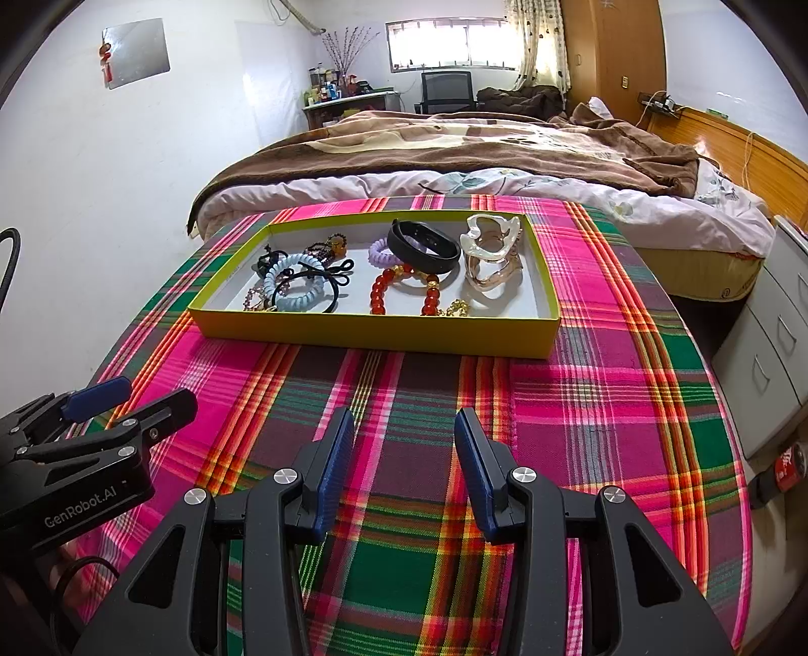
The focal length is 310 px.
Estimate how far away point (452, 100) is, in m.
2.019
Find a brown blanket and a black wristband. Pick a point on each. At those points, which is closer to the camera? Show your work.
Brown blanket: at (354, 142), depth ≈ 88.2 cm
Black wristband: at (430, 237), depth ≈ 26.3 cm
Comparison: 26.3 < 88.2
Closer: black wristband
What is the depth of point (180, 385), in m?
0.199
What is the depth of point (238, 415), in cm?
17.7
